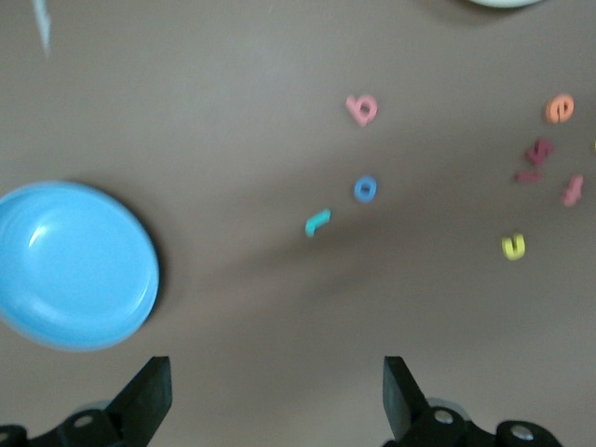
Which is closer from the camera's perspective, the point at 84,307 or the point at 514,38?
the point at 514,38

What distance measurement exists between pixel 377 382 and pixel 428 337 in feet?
0.300

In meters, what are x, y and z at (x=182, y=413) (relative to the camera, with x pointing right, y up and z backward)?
(-0.161, -0.253, -0.485)

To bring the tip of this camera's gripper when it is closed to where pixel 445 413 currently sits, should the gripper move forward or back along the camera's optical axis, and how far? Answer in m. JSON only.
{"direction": "back", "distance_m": 0.060}

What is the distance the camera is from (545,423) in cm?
50.7

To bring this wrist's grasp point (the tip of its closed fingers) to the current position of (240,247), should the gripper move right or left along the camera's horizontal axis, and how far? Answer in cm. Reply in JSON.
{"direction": "left", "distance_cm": 6.1}

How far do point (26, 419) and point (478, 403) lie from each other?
0.613 metres

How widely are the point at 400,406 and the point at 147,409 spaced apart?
3.50 inches

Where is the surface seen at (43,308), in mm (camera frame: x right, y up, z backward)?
(-309, -97, -429)

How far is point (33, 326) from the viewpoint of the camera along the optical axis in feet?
1.393

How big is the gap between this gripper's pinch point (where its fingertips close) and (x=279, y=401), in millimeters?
364

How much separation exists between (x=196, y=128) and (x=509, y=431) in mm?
374

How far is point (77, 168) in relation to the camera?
396 millimetres

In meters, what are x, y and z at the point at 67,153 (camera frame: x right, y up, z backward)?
(-0.255, 0.081, -0.391)

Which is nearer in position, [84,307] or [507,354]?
[84,307]

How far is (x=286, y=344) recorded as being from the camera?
0.461 meters

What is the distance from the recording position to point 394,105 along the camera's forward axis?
388mm

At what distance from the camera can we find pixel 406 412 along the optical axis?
4.54 inches

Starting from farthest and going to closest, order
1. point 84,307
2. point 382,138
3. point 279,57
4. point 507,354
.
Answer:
point 507,354, point 84,307, point 382,138, point 279,57

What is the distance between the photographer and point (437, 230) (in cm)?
42.7

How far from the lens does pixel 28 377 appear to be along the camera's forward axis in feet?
1.523

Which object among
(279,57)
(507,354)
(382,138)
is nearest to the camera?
(279,57)

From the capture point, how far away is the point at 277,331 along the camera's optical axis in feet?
1.497

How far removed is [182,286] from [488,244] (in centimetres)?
37.3

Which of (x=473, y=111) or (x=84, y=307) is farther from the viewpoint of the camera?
(x=84, y=307)

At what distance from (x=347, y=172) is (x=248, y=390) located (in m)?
0.313

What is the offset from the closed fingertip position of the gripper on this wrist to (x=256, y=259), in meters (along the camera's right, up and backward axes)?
(-0.042, 0.025, -0.266)
